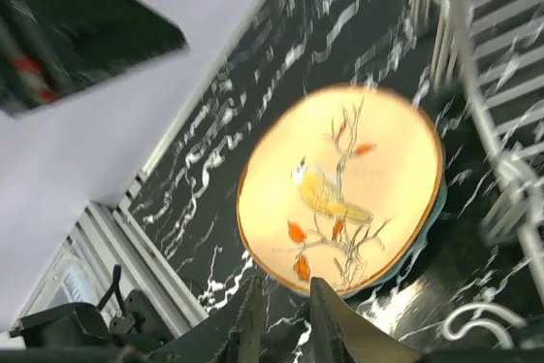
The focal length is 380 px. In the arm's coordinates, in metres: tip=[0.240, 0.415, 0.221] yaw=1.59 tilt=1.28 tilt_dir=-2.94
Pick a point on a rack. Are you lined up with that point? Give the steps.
Rack: pixel (511, 52)
Spot straight below the gripper: (417, 332)
Offset right in the image ≈ 0.112 m
Offset up in the image ≈ 0.227 m
Image right, in the arm's axes = (cos(yaw), sin(yaw)) = (cos(1.59), sin(1.59)) = (-0.019, 1.000)
Image up, in the arm's axes = (-sin(yaw), cos(yaw)) = (-1.000, -0.019)
Move = offset right · image right + offset up · image up = 0.112 · (-0.019, 1.000) + 0.227 · (-1.000, -0.019) = (-0.229, 0.108) m
Target = tip + move = (0.240, 0.415) + (-0.229, 0.108) = (0.011, 0.523) m
Length of the move = √((-0.229)² + 0.108²) = 0.253 m
Lined up (within 0.02 m)? 0.253 ≥ 0.02, so no
